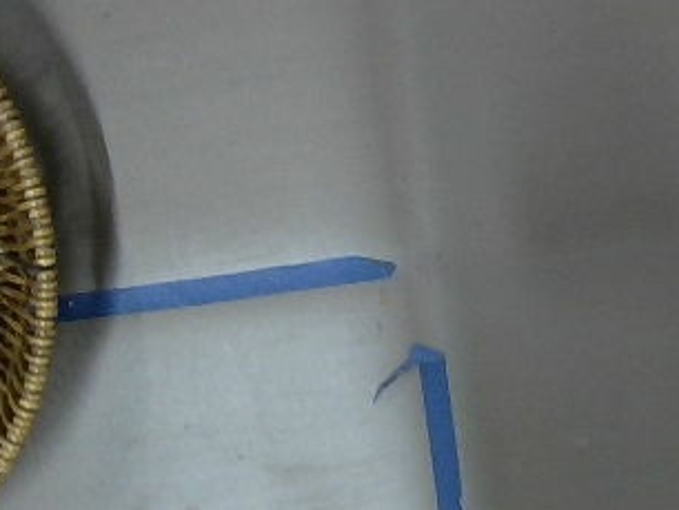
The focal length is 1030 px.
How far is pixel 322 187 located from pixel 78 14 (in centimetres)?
9.7

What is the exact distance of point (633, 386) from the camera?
13.29 inches

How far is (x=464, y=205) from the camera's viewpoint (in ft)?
1.110

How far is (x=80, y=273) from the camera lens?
0.352 meters

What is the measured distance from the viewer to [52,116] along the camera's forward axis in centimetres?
34.9

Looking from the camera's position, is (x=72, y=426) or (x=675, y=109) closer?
(x=675, y=109)

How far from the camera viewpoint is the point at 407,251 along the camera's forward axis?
0.341 metres

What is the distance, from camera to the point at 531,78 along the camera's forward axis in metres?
0.332

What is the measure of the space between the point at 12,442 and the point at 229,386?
7.2cm

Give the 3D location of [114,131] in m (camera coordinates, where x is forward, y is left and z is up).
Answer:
(0.347, 0.074, 0.040)

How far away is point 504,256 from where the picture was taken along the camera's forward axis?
33.8 centimetres

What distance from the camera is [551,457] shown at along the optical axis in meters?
0.342

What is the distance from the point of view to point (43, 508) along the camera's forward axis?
36.0 cm

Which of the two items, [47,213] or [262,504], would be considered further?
[262,504]

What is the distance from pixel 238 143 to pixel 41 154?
66 mm

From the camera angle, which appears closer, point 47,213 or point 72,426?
point 47,213

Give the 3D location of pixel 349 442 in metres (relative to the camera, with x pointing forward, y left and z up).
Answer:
(0.349, -0.003, -0.064)

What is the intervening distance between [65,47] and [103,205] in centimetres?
5.2

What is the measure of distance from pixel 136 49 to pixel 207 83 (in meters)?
0.025

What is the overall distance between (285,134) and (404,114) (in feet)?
0.131

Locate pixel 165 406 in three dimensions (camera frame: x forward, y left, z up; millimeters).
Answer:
(353, 60, -52)
